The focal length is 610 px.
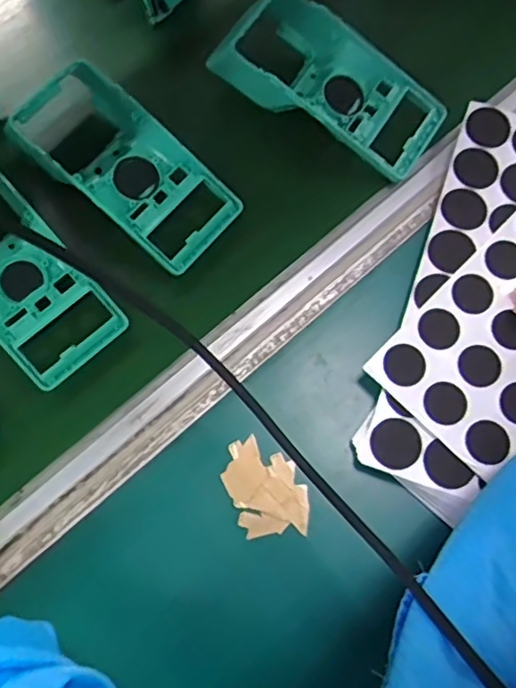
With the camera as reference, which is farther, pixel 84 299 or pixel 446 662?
pixel 84 299

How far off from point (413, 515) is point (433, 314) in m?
0.141

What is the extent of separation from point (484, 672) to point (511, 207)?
0.348 metres

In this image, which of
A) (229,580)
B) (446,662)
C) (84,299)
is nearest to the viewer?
(446,662)

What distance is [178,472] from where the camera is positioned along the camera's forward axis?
0.427 m

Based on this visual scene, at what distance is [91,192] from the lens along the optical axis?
1.535 ft

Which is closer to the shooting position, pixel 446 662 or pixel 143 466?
pixel 446 662

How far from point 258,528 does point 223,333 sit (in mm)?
142

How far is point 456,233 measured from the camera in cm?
45.4

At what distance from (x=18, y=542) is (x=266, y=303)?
243mm

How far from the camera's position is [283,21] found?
1.740ft

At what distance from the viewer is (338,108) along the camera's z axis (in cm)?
51.1

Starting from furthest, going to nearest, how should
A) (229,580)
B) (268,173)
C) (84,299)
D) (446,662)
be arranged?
(268,173), (84,299), (229,580), (446,662)

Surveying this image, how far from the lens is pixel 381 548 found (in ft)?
0.944

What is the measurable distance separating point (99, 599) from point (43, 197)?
12.41 inches

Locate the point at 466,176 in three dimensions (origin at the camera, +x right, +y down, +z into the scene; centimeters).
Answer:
(16.2, -12.9, 47.3)

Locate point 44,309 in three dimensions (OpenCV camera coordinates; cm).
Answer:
(-15.7, -2.5, 45.4)

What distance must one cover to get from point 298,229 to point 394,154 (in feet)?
0.469

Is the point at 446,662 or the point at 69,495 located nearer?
the point at 446,662

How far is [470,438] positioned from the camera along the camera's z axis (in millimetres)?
410

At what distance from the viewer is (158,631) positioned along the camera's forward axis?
40.8cm

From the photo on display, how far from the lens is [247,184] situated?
0.624 m

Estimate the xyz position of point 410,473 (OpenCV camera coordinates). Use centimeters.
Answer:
(10.2, 8.7, 40.6)
